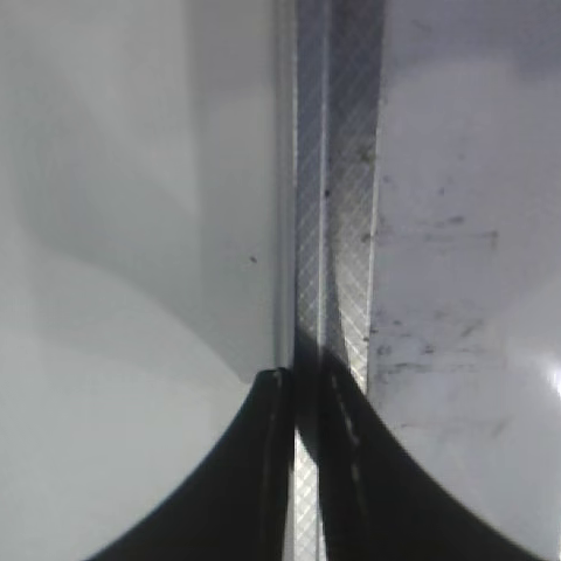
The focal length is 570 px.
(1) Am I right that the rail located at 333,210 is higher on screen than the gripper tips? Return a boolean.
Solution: True
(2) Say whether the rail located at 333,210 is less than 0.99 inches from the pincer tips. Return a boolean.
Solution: False
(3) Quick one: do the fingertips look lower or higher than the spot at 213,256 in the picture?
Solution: Lower
